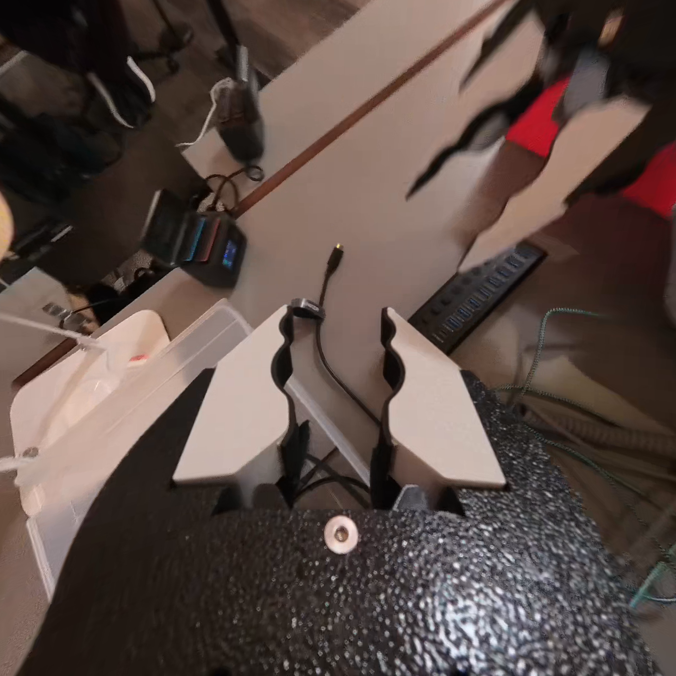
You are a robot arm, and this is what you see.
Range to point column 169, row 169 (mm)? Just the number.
393
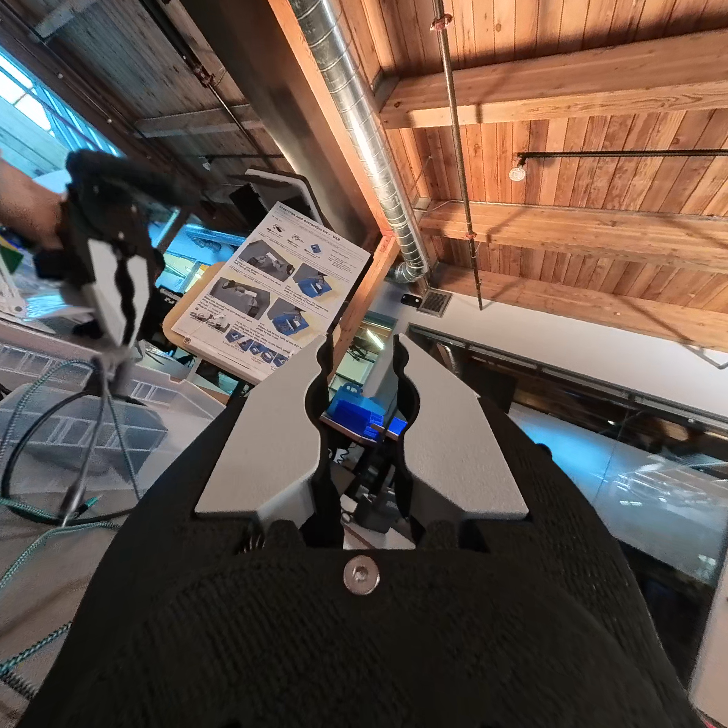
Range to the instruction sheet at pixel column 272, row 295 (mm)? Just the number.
720
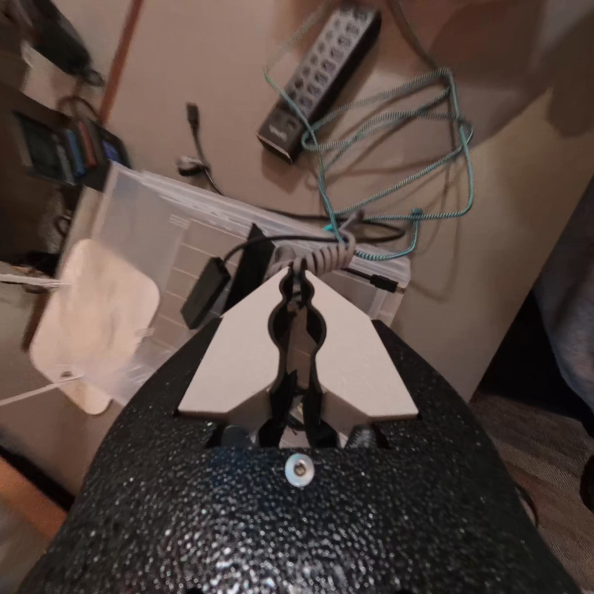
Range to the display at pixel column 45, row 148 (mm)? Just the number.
300
